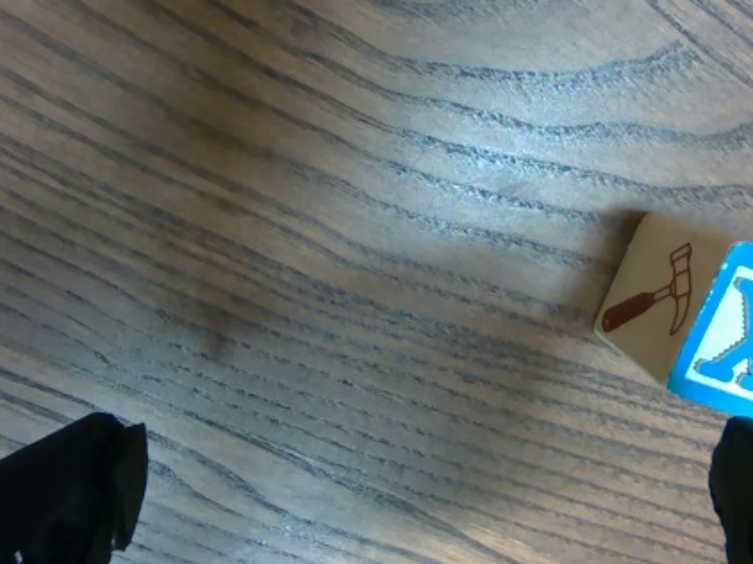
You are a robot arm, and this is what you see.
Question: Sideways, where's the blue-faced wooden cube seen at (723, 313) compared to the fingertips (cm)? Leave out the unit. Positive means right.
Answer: 6

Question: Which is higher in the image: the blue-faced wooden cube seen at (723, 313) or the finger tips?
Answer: the blue-faced wooden cube seen at (723, 313)

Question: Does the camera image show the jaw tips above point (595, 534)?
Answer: yes

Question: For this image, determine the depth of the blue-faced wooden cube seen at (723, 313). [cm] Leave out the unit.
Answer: 10

